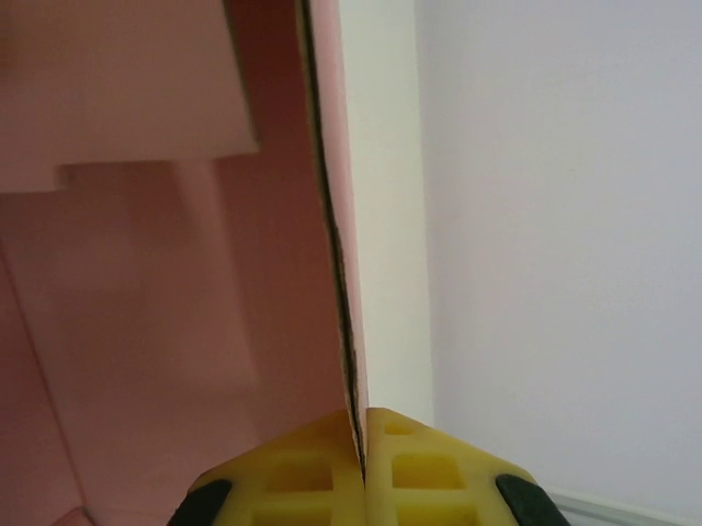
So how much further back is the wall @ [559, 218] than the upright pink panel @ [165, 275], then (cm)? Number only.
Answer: 32.5
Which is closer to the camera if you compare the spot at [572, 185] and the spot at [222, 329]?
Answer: spot at [222, 329]
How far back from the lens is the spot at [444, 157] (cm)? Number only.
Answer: 49.6
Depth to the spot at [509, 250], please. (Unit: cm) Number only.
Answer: 50.2
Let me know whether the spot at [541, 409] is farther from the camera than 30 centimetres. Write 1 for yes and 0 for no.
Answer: 1
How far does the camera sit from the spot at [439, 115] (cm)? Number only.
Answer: 48.2
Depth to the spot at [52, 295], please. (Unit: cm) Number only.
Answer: 13.3
